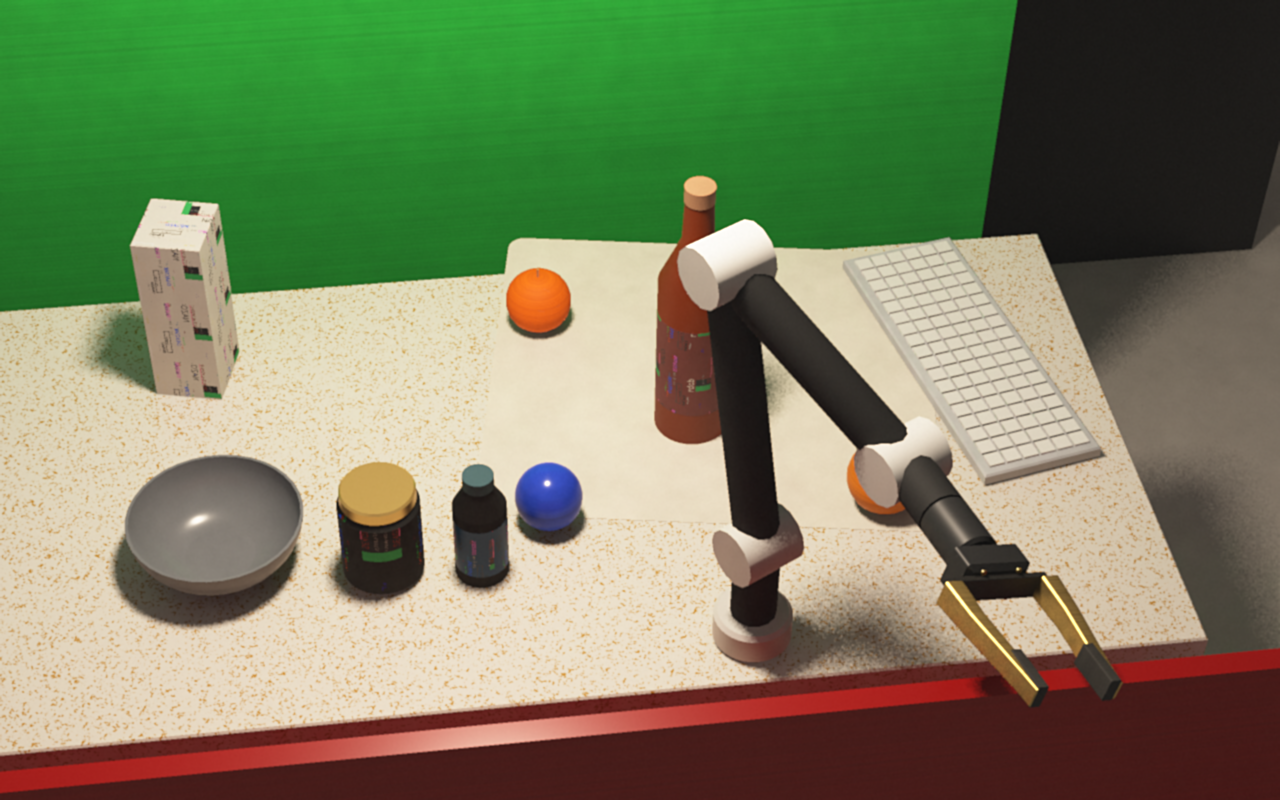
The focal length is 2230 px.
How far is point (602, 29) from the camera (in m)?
2.52
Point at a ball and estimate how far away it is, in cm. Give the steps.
Pixel: (548, 496)
Edge pixels: (524, 472), (572, 520)
Span in pixels = √((572 − 524)² + (520 − 472)²) = 68 px
True span ≈ 6.5 cm
Depth = focal length × true span ÷ span in pixels = 2230 × 6.5 ÷ 68 = 213.2 cm
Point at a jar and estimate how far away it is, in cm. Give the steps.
Pixel: (380, 528)
Edge pixels: (375, 462), (385, 593)
Span in pixels = √((385 − 375)² + (593 − 462)²) = 131 px
True span ≈ 12.6 cm
Depth = focal length × true span ÷ span in pixels = 2230 × 12.6 ÷ 131 = 214.5 cm
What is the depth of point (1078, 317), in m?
3.48
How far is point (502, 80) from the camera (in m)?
2.55
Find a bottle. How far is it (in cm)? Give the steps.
Pixel: (480, 529)
Edge pixels: (453, 527), (507, 524)
Span in pixels = √((507 − 453)² + (527 − 524)²) = 54 px
True span ≈ 5.0 cm
Depth = focal length × true span ÷ span in pixels = 2230 × 5.0 ÷ 54 = 206.5 cm
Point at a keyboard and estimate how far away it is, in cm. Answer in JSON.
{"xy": [970, 361], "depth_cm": 234.0}
